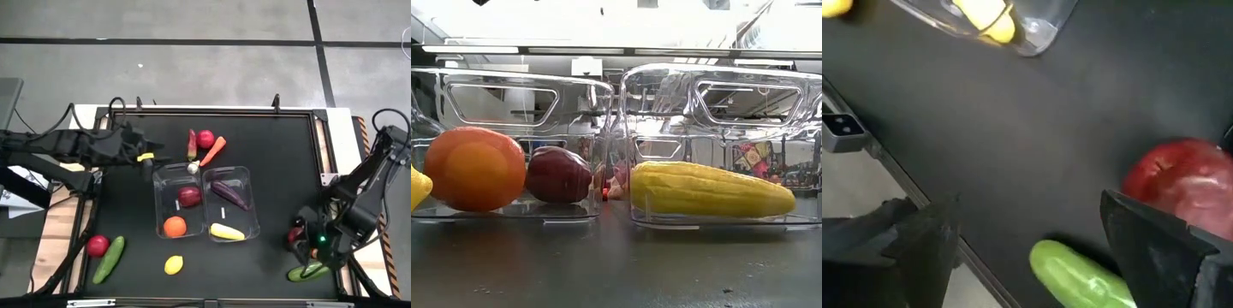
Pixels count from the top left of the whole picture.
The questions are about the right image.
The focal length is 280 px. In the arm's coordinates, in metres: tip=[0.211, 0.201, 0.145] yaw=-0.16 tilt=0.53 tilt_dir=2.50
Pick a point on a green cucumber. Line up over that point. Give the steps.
Green cucumber: pixel (1078, 274)
Going straight down, the gripper lands at: (1104, 157)
Gap right in the picture ≈ -0.012 m
Gap up in the picture ≈ -0.098 m
Picture right, in the arm's axes = (cos(yaw), sin(yaw)) = (cos(-0.16), sin(-0.16)) = (0.987, -0.159)
Picture up, in the arm's axes = (-sin(yaw), cos(yaw)) = (0.159, 0.987)
Move = gap right * picture right + gap up * picture up = -0.012 * (0.987, -0.159) + (-0.098) * (0.159, 0.987) = (-0.027, -0.095) m
New position = tip + move = (0.211, 0.201) + (-0.027, -0.095) = (0.184, 0.106) m
Length of the move = sqrt((-0.027)^2 + (-0.095)^2) = 0.099 m
Lined up before the move (within 0.02 m)? 0.099 >= 0.02, so no
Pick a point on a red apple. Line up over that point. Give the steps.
Red apple: pixel (1193, 188)
Going straight down, the gripper lands at: (1104, 157)
Gap right in the picture ≈ 0.063 m
Gap up in the picture ≈ -0.009 m
Picture right, in the arm's axes = (cos(yaw), sin(yaw)) = (cos(-0.16), sin(-0.16)) = (0.987, -0.159)
Picture up, in the arm's axes = (-sin(yaw), cos(yaw)) = (0.159, 0.987)
Move = gap right * picture right + gap up * picture up = 0.063 * (0.987, -0.159) + (-0.009) * (0.159, 0.987) = (0.061, -0.019) m
New position = tip + move = (0.211, 0.201) + (0.061, -0.019) = (0.272, 0.182) m
Length of the move = sqrt(0.061^2 + (-0.019)^2) = 0.064 m
Lined up before the move (within 0.02 m)? 0.064 >= 0.02, so no
